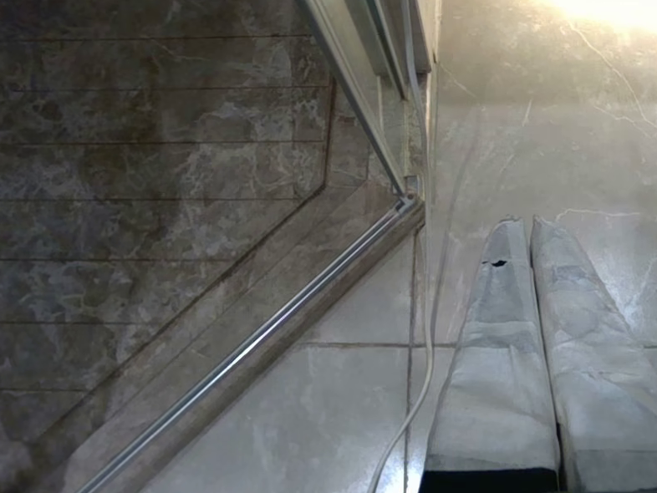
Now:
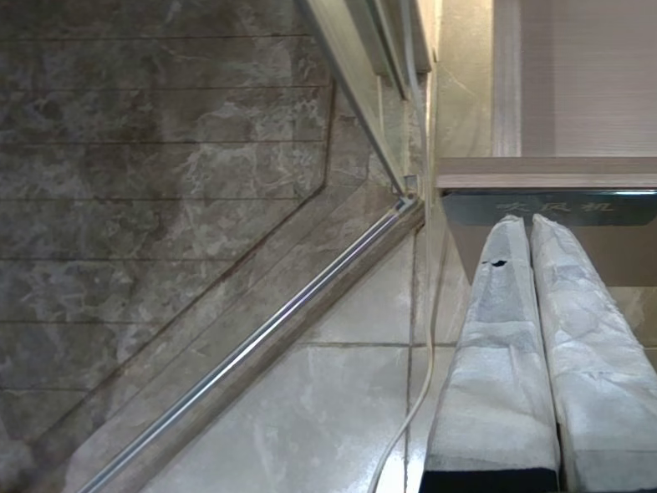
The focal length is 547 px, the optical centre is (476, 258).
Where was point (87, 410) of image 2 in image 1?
[86, 411]
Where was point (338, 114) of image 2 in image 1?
[338, 114]
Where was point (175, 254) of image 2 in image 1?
[174, 254]
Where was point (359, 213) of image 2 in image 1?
[358, 213]
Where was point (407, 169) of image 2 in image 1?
[407, 169]
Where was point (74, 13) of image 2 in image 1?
[74, 13]
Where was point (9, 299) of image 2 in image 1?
[8, 300]
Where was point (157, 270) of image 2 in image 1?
[156, 270]
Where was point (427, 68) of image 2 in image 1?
[427, 69]
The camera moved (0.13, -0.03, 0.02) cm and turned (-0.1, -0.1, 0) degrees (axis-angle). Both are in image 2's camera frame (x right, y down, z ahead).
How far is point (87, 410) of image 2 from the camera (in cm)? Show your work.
Same point in image 1: (86, 411)
Lens distortion: small
With the camera's turn undone = (86, 411) rotated by (0.1, 0.1, 0) degrees = (88, 410)
Parallax in x = 88 − 87 = 1 px, too small to triangulate
Estimated depth ≈ 60.5 cm
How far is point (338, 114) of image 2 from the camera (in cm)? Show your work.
Same point in image 1: (338, 114)
Lens distortion: small
With the camera's turn undone = (338, 114) rotated by (0.1, 0.1, 0) degrees = (339, 113)
Parallax in x = 339 − 338 = 1 px, too small to triangulate
Estimated depth ≈ 69.1 cm
